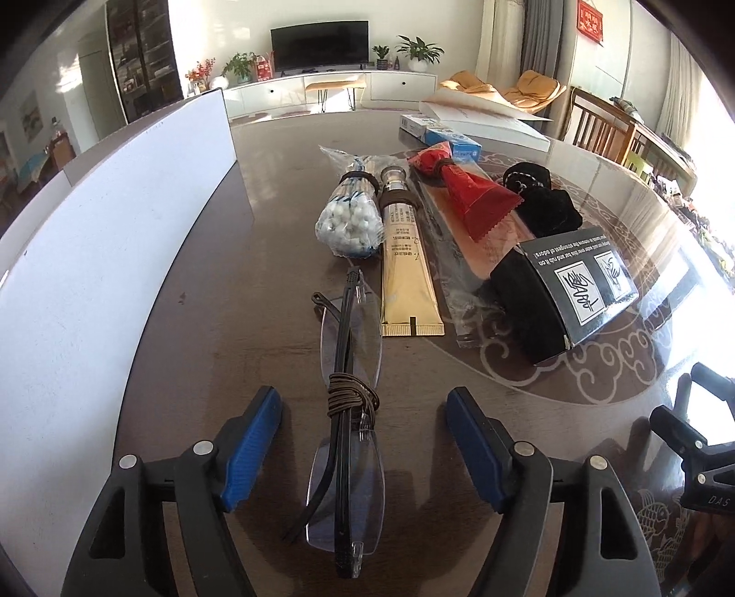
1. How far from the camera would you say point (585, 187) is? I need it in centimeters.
27.8
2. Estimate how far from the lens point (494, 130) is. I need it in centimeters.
33.0
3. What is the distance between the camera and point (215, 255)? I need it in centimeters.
18.3
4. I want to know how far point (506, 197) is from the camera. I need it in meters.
0.151
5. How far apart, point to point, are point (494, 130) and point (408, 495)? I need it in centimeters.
47.0
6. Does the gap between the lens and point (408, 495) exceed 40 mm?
yes
